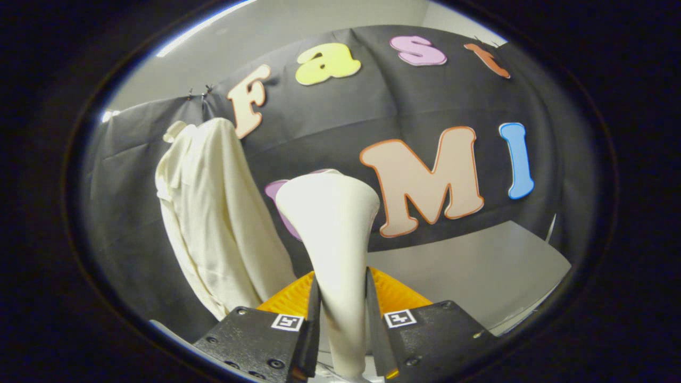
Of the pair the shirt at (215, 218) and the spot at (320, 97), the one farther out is the spot at (320, 97).
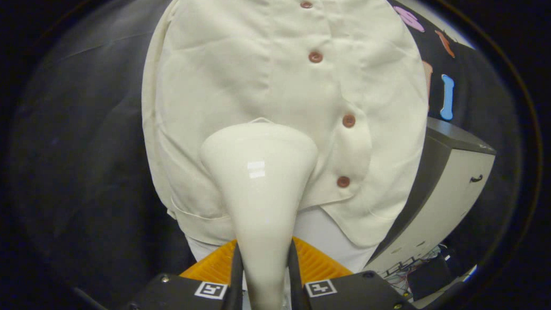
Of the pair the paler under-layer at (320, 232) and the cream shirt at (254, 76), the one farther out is the paler under-layer.
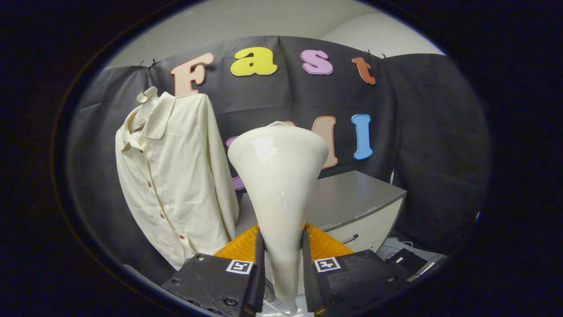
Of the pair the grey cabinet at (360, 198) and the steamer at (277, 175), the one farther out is the grey cabinet.
